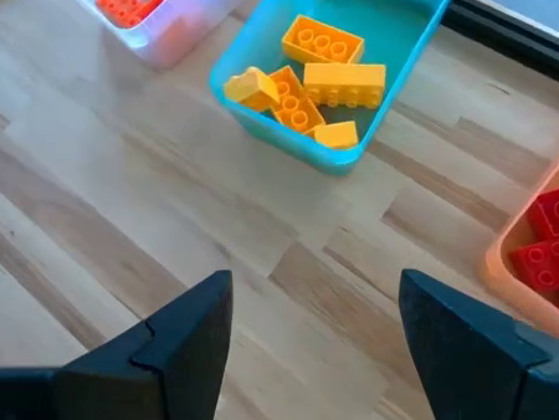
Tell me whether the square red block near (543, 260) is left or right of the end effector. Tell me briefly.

Confirmed: right.

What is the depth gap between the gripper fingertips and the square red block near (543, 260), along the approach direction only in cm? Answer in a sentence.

The square red block near (543, 260) is 15 cm ahead.

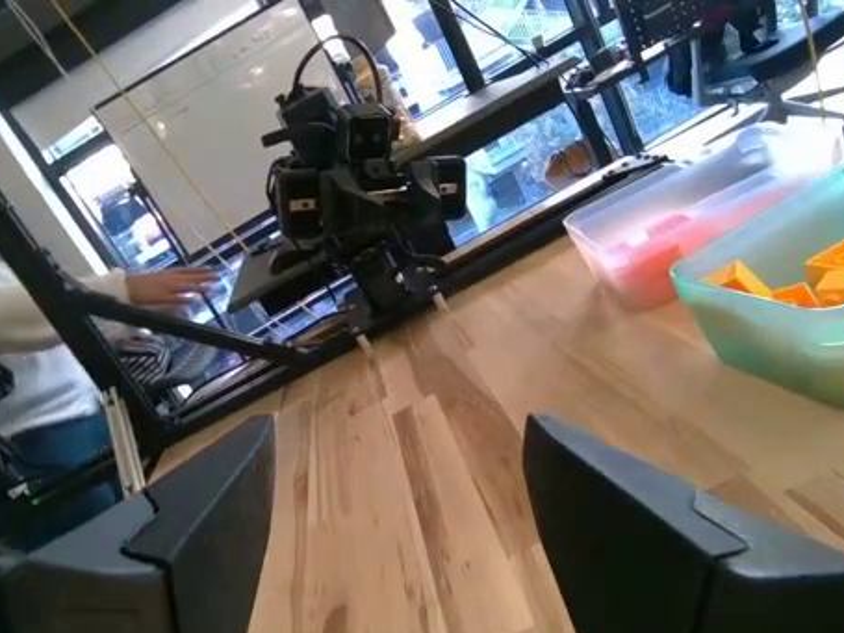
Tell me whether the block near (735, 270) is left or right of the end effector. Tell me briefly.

Confirmed: right.

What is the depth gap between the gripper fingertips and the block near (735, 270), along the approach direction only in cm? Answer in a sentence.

The block near (735, 270) is 26 cm ahead.

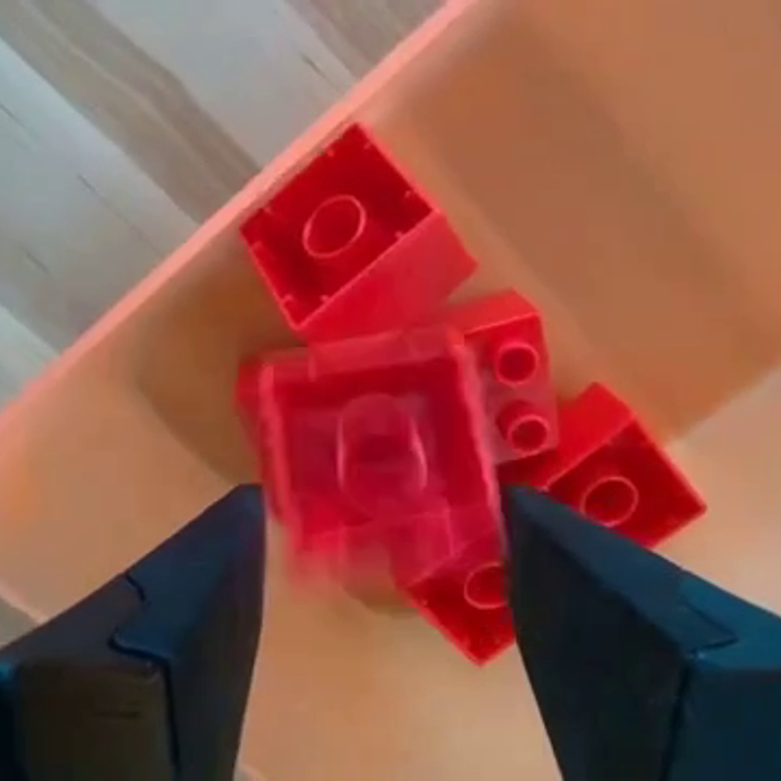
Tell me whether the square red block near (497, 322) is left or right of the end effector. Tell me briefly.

Confirmed: right.

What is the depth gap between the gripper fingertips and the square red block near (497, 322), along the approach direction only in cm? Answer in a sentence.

The square red block near (497, 322) is 4 cm ahead.

